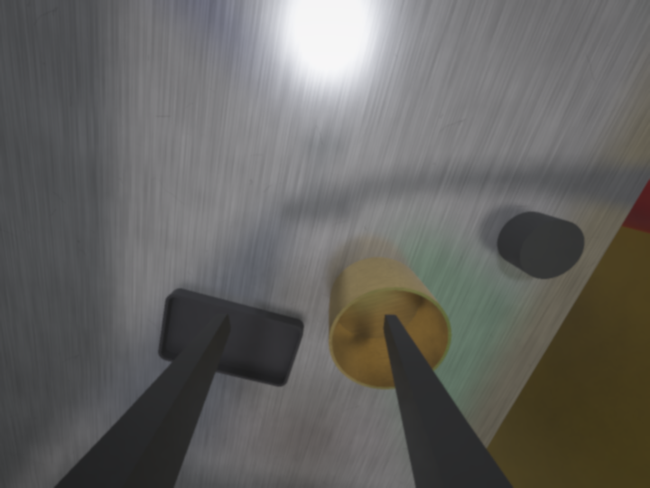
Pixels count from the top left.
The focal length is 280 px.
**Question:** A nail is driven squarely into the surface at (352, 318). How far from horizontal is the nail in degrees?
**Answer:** 90 deg.

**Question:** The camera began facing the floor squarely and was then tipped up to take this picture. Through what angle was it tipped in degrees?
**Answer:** 19 deg.

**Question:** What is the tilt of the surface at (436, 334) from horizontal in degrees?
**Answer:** 89 deg.

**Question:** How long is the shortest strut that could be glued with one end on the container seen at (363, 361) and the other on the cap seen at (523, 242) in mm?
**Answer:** 71 mm.

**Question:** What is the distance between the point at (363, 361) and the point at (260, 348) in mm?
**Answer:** 103 mm.

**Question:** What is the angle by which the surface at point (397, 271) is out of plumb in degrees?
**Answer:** 2 deg.

